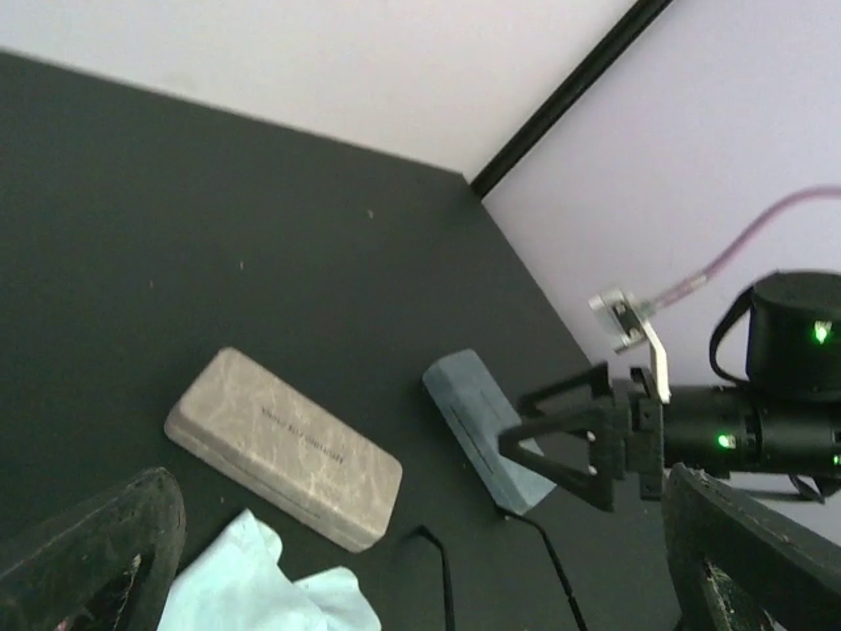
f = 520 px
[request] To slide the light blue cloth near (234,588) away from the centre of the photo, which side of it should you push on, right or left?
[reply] Right
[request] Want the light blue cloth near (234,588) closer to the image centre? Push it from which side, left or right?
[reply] Left
